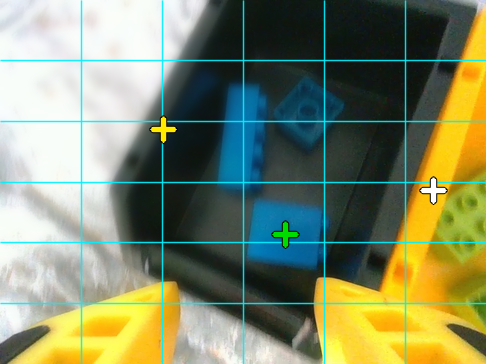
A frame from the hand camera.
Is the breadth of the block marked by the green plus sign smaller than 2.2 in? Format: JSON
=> {"answer": true}
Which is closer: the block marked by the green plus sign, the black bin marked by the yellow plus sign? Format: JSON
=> {"answer": "black bin"}
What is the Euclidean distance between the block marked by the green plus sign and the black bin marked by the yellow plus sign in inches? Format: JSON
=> {"answer_in": 3.3}
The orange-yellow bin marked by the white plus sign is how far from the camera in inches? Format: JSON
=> {"answer_in": 4.5}
